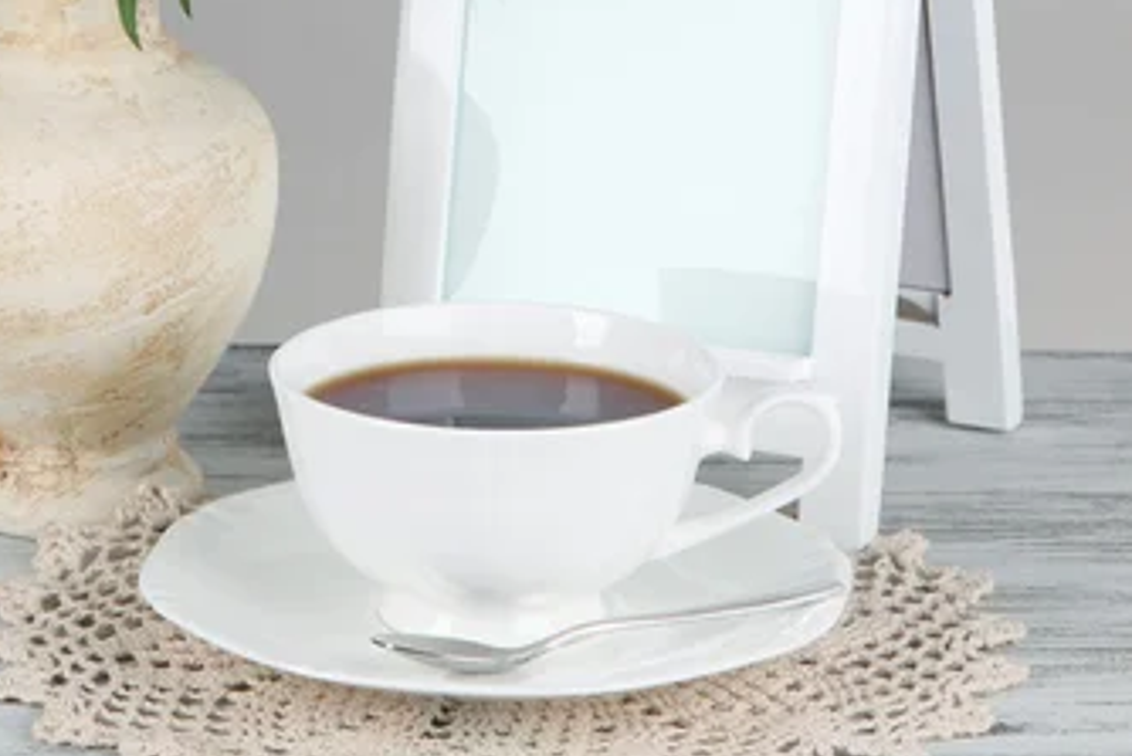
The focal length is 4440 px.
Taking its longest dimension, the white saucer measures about 0.154 metres.
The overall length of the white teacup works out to 0.114 metres.
